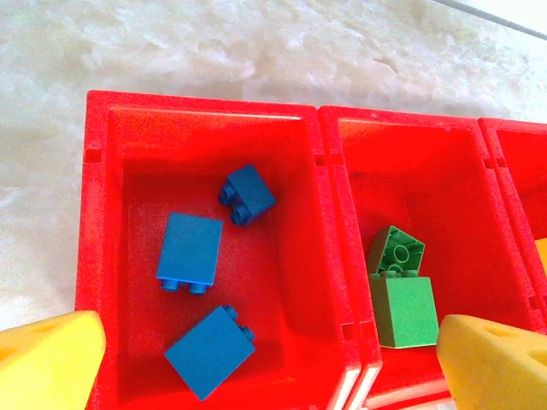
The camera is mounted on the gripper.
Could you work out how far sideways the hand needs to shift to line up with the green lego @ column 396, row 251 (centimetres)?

right: 9.4 cm

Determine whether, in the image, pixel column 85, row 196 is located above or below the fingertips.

above

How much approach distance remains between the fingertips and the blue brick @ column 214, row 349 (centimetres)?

approximately 5.9 cm

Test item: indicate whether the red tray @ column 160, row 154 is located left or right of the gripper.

left

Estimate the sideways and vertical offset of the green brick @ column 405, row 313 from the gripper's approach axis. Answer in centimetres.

right: 7.8 cm; down: 6.7 cm

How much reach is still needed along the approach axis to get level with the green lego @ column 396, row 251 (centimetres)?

approximately 14.2 cm

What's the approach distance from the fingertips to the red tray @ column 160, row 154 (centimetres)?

approximately 12.8 cm

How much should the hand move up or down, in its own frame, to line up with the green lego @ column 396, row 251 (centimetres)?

down: 6.7 cm

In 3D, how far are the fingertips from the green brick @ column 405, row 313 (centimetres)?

approximately 12.8 cm

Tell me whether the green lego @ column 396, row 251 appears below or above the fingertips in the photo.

above

